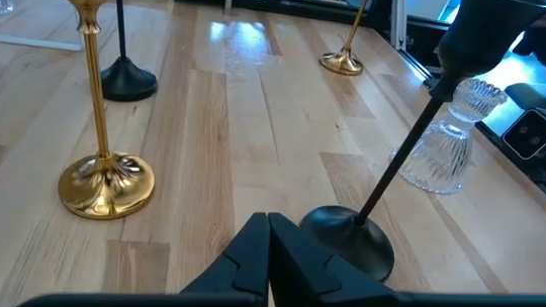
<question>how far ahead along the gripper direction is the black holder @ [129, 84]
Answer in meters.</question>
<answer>0.258 m</answer>
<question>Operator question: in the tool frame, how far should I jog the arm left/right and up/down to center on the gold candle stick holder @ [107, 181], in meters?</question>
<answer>left by 0.104 m / down by 0.030 m</answer>
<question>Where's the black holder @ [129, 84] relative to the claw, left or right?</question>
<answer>left</answer>
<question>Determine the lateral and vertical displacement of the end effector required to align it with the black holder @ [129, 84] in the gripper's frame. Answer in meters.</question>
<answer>left by 0.126 m / up by 0.026 m</answer>
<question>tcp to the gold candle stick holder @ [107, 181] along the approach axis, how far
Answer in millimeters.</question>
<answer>120 mm</answer>
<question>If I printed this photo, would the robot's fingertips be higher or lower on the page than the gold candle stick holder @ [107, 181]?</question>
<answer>lower</answer>
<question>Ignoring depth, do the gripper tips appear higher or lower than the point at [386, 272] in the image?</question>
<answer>higher</answer>
